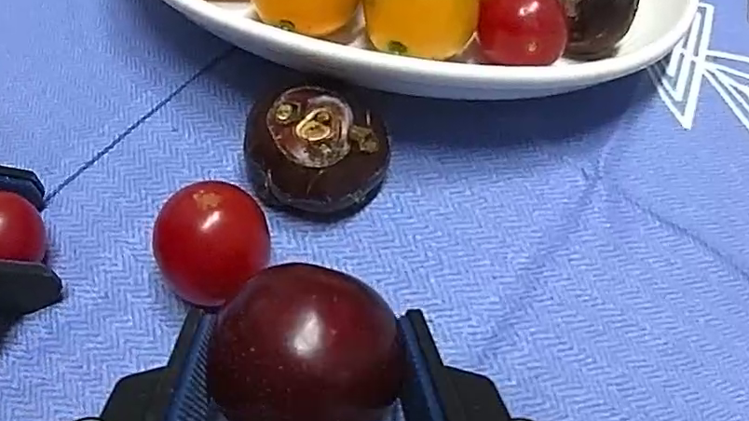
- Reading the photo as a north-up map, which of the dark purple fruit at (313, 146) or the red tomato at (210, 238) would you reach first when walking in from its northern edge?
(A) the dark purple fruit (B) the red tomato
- A
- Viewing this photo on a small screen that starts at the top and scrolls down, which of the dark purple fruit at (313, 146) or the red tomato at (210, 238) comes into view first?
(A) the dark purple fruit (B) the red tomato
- A
